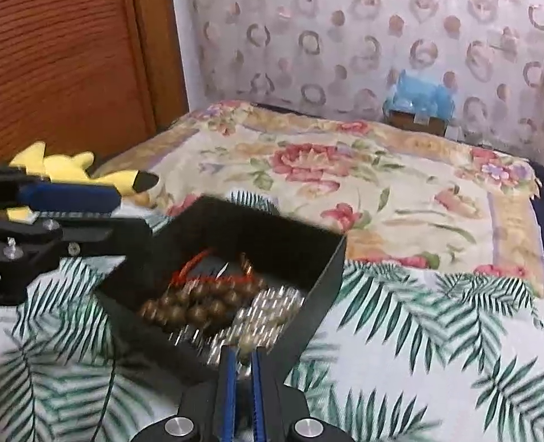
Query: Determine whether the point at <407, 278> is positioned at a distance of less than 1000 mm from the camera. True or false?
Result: true
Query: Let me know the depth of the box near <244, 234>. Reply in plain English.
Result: From the viewpoint of this photo, the box near <244, 234> is 283 mm away.
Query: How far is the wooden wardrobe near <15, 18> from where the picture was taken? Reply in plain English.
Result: The wooden wardrobe near <15, 18> sits 685 mm from the camera.
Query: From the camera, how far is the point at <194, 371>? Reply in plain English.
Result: The point at <194, 371> appears at a camera distance of 179 mm.
